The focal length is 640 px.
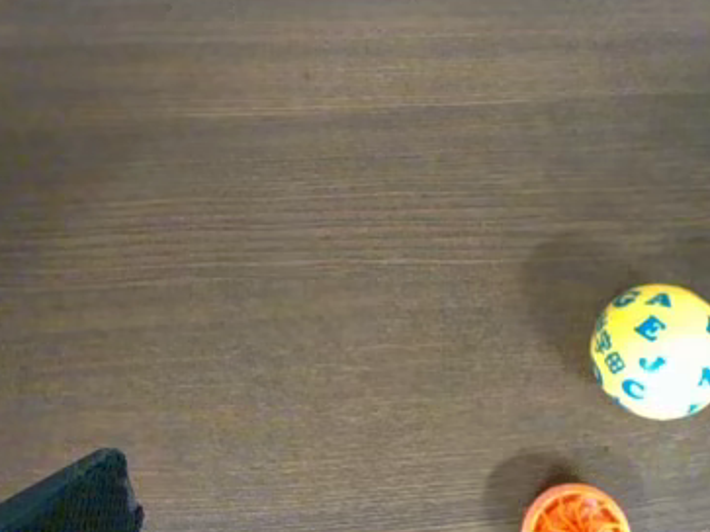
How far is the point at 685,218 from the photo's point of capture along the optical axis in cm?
35.1

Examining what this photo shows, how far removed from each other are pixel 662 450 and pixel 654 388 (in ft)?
0.210

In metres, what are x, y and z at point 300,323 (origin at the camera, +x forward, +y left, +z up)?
(0.367, 0.029, -0.032)

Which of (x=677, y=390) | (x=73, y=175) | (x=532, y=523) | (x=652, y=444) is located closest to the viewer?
(x=677, y=390)

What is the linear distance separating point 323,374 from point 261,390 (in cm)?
3.5

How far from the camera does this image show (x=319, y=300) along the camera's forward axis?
369 mm

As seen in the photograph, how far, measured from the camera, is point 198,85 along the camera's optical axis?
423 mm

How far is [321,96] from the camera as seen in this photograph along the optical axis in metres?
0.409

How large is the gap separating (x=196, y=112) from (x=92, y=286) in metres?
0.123

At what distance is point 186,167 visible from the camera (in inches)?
16.02

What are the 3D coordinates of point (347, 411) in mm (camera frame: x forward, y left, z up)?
(349, 3, -79)

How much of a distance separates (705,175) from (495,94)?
0.137m

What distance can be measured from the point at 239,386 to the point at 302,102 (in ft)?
0.585

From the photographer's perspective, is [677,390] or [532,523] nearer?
[677,390]

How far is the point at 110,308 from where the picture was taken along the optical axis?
0.386 meters

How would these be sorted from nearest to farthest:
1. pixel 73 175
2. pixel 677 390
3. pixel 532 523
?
pixel 677 390
pixel 532 523
pixel 73 175

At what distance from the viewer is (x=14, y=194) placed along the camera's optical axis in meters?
0.418

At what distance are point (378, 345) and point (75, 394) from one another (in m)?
0.169

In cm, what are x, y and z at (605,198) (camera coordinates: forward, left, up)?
(36.2, -14.9, 4.0)

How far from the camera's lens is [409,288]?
364 mm

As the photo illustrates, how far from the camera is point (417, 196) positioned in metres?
0.379

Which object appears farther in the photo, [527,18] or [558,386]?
[527,18]

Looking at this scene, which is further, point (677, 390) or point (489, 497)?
point (489, 497)
